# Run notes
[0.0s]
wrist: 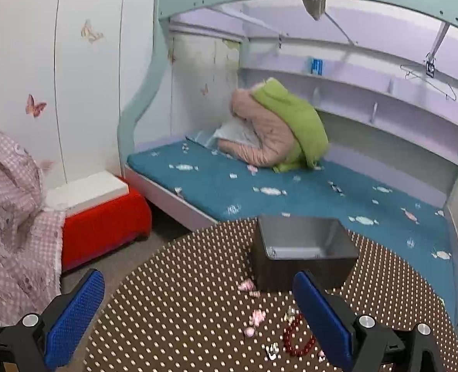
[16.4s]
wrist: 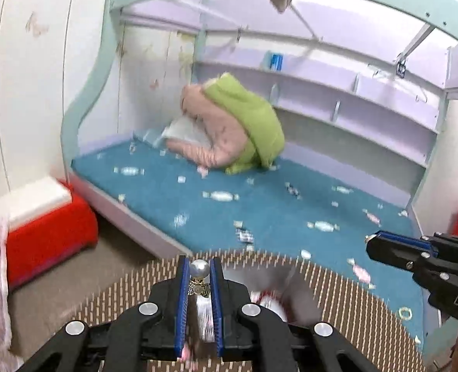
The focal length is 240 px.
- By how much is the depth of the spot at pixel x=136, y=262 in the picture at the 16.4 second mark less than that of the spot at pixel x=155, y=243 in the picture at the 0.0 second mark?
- 189 millimeters
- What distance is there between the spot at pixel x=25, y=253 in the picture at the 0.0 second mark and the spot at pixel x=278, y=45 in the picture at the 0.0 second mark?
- 2141 millimeters
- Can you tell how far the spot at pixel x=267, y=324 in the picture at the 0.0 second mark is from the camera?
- 256 millimeters
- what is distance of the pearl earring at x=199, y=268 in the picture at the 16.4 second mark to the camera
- 116 millimeters
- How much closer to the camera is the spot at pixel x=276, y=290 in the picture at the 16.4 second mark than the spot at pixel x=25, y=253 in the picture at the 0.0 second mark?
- 332 millimeters
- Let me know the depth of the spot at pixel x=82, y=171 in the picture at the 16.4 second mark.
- 1109 millimeters
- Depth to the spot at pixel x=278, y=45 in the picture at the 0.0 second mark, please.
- 1675 millimeters
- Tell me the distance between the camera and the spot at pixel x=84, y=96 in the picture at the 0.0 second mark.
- 1077 millimeters
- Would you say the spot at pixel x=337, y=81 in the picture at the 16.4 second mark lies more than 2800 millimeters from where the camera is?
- No
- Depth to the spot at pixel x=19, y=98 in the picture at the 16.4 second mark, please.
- 766 millimeters
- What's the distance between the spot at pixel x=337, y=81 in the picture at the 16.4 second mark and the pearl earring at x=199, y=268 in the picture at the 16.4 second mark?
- 1633 millimeters
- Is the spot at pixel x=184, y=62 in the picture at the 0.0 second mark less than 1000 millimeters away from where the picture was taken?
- No
